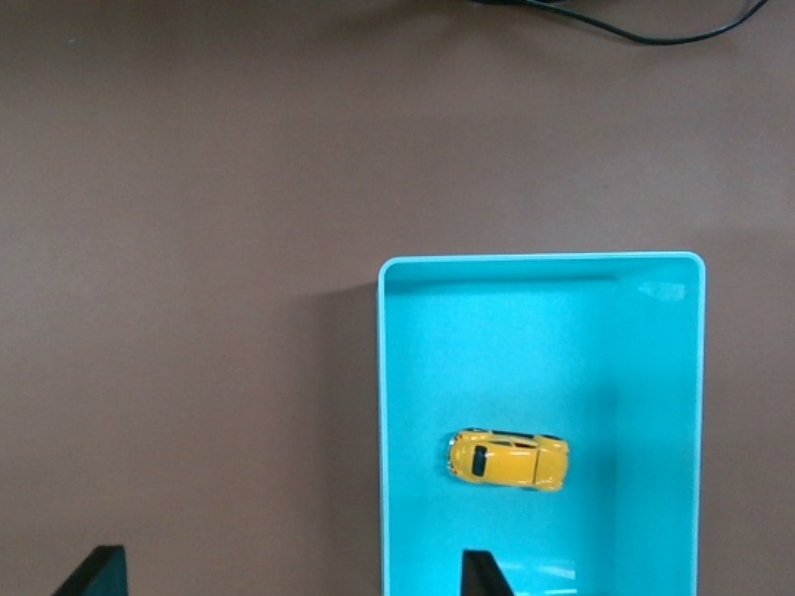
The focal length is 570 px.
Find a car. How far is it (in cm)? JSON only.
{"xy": [508, 459], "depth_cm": 49.2}
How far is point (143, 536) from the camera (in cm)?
51.2
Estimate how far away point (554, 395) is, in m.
0.523
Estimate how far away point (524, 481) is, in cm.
49.5
